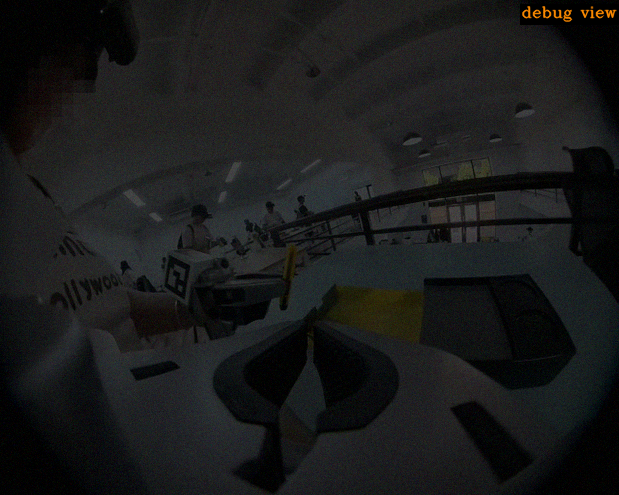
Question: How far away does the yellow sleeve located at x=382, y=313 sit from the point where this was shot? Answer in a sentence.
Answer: I'd estimate 13.0 inches.

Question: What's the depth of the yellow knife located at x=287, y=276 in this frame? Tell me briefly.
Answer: Roughly 8.5 inches from the viewpoint.

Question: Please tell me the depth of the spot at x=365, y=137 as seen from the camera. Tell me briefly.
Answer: Maybe 158.3 inches.

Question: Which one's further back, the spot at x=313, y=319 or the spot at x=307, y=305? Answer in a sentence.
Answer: It would be the spot at x=307, y=305.

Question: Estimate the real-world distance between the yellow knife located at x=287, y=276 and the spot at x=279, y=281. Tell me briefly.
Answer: 0.8 inches or so.

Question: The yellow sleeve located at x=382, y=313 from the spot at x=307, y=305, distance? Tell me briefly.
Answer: ~9.6 inches

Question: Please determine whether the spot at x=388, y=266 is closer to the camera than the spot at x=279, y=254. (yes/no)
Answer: Yes

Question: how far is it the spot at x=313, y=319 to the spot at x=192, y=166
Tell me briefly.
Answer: Around 89.7 inches, point to point.

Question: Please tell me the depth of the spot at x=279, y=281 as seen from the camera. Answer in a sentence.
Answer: It's 7.9 inches away.

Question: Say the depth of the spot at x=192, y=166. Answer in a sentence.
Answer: It's roughly 57.6 inches from the lens.

